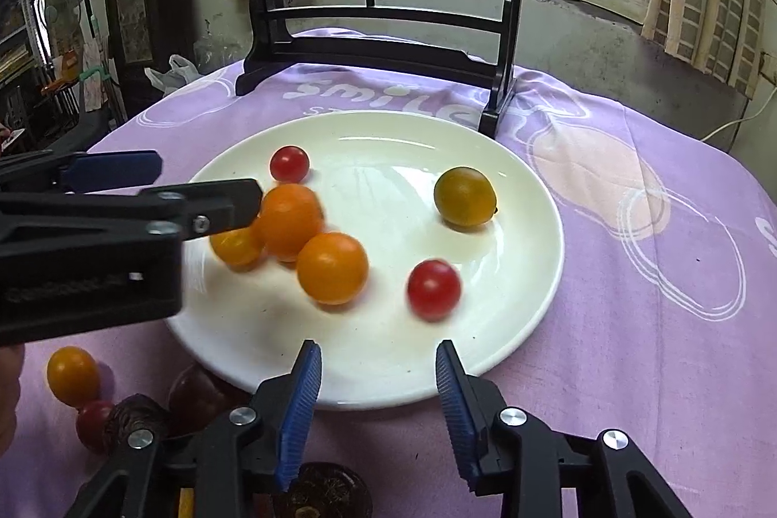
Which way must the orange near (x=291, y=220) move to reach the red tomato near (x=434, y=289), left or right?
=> right
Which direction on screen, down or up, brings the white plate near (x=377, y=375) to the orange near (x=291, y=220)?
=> up
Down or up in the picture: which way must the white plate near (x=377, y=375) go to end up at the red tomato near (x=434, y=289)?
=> up
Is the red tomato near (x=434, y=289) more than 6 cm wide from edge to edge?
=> nope
